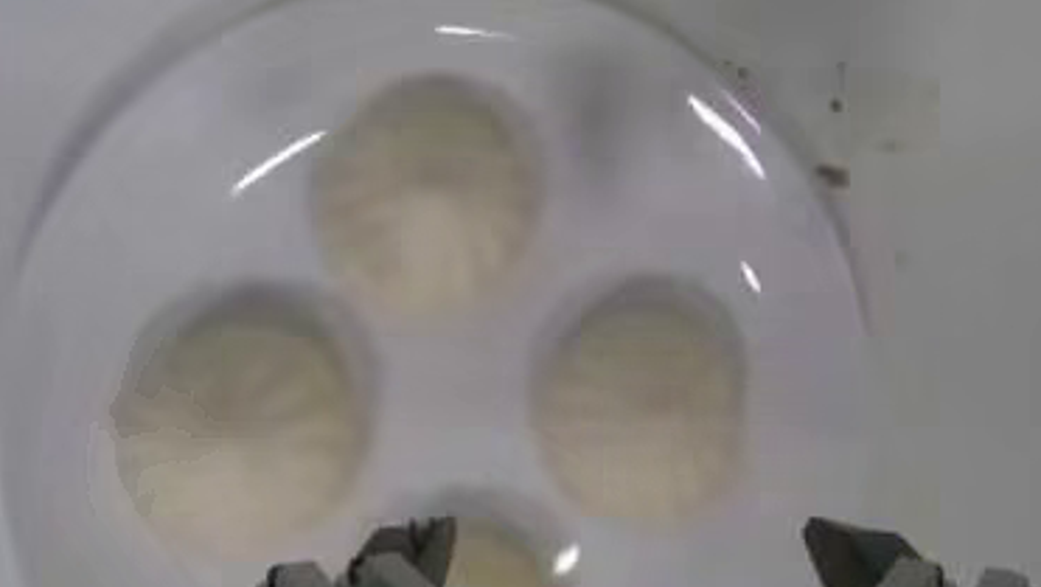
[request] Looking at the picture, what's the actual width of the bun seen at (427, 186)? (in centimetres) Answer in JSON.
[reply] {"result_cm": 8.9}
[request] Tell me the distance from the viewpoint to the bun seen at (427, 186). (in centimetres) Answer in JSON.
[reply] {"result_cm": 34.9}
